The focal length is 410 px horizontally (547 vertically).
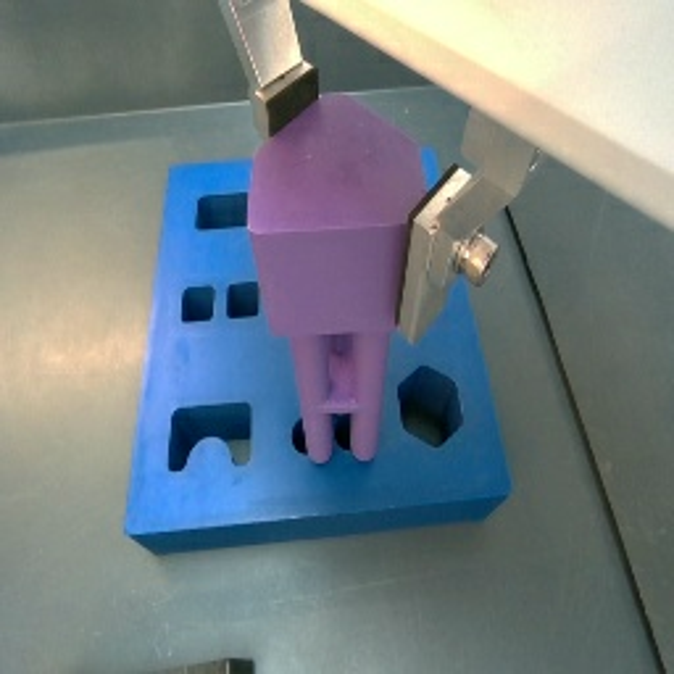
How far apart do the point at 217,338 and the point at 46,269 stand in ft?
0.658

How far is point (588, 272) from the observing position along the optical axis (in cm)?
32.7

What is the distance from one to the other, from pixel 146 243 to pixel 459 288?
27.5cm

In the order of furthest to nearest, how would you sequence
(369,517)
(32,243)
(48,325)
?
(32,243) → (48,325) → (369,517)

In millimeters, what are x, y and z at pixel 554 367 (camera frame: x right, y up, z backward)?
(181, -18, -328)

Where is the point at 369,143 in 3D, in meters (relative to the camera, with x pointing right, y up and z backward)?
(0.013, 0.046, -0.129)

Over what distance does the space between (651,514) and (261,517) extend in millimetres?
246

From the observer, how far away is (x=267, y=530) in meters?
0.246

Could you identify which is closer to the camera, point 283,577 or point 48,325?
point 283,577

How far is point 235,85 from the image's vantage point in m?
0.444

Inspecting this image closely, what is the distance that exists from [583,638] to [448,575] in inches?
3.34

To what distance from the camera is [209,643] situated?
0.822 ft

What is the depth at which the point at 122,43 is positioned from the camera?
405 millimetres

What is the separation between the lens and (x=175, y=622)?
255 mm

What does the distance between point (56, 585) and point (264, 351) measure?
175mm

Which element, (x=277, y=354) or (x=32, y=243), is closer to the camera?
(x=277, y=354)

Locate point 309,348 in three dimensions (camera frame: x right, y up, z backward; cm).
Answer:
(-0.8, -0.4, -16.3)

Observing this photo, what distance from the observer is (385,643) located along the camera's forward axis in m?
0.252

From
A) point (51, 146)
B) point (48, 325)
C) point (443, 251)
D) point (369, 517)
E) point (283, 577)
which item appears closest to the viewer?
point (443, 251)

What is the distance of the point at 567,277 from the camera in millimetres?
332

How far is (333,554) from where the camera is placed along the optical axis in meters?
0.271

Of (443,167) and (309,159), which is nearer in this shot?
(309,159)

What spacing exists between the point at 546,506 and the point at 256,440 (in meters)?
0.203
